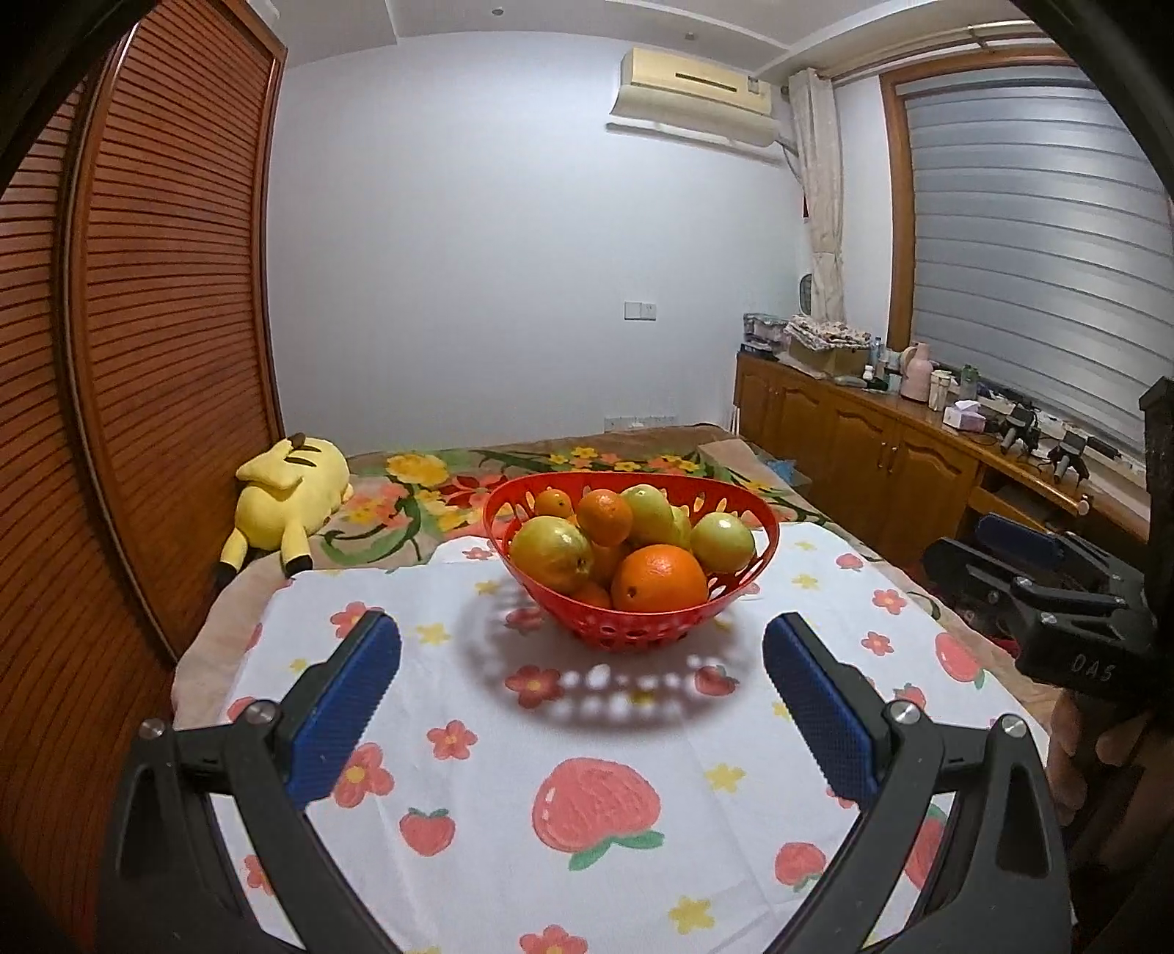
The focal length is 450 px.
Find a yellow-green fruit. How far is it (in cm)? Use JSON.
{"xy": [548, 548], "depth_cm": 32.3}
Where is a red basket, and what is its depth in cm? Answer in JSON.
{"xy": [613, 630], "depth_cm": 30.3}
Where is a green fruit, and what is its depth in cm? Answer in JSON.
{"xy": [654, 518], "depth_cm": 36.8}
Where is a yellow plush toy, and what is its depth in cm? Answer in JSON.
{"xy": [299, 481], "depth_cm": 87.6}
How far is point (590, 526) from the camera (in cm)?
33.7
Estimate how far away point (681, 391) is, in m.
2.371
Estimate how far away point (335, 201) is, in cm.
154.5
